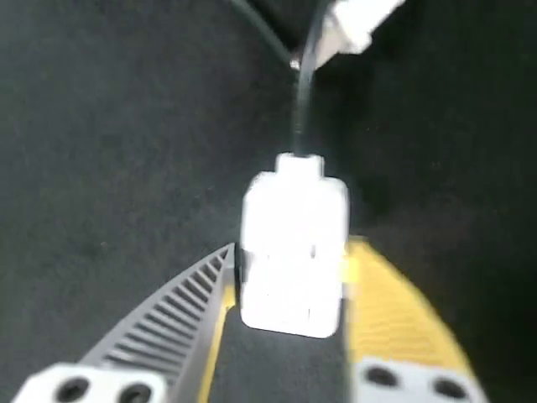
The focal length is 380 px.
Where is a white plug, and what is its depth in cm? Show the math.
Location: (295, 209)
Endpoints: (241, 240), (344, 249)
Apparent size = sqrt((344 - 241)**2 + (249 - 240)**2) = 103 px
Actual size ~ 3.2 cm
Distance from the camera = focal length * actual size / apparent size = 380 * 3.2 / 103 = 11.8 cm
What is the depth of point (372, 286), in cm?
10.7
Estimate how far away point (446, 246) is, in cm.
13.3
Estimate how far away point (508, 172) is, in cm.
12.4
